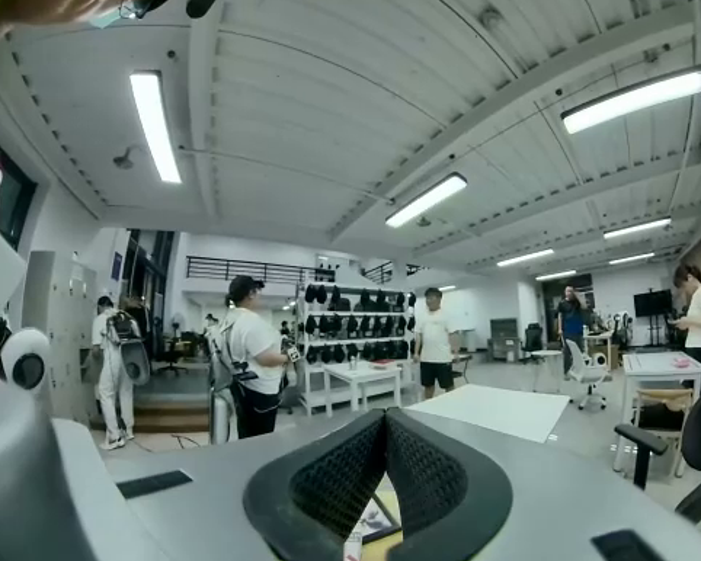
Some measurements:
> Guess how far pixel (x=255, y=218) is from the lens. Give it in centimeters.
358.7
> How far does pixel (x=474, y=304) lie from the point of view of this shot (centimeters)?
483.2
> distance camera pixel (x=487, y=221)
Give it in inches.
129.3
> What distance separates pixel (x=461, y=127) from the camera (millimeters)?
1547
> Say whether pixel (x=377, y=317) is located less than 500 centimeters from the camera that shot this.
yes
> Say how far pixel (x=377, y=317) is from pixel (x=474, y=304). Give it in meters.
2.879
